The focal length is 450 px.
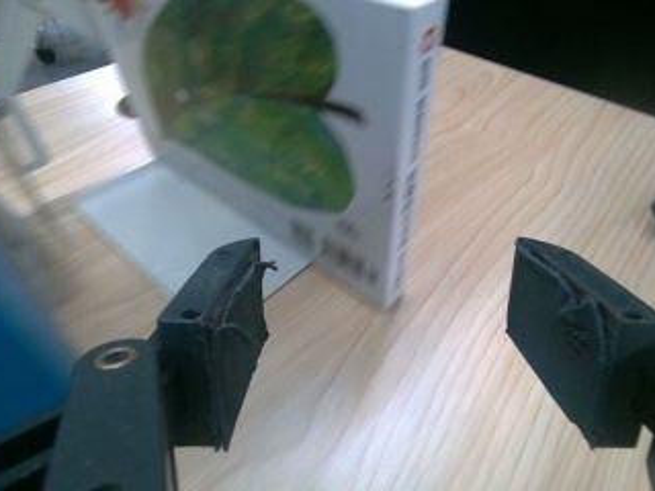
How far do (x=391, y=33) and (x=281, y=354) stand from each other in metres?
0.128

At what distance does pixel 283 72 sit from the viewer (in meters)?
0.164

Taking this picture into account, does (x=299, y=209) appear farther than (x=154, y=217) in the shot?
No

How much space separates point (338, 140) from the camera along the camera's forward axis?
164 millimetres

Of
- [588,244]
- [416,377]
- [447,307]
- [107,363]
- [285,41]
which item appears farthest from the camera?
[588,244]

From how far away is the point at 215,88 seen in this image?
0.652 ft

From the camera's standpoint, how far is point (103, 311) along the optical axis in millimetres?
202

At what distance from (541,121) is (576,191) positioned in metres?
0.082

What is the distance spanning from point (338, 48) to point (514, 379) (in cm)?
14.3

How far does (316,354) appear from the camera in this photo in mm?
186

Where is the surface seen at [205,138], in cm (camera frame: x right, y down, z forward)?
(-6.2, -5.5, 22.8)

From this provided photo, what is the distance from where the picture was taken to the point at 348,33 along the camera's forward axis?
5.33 inches

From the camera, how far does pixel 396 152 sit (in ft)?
0.489

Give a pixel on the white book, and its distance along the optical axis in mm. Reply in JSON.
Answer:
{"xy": [316, 134], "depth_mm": 170}

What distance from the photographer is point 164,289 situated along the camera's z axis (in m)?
0.209

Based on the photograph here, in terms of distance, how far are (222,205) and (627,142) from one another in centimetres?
28.0

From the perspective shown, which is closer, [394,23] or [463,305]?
[394,23]

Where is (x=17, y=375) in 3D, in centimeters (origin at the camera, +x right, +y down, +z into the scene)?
(-6.7, 2.8, 9.7)
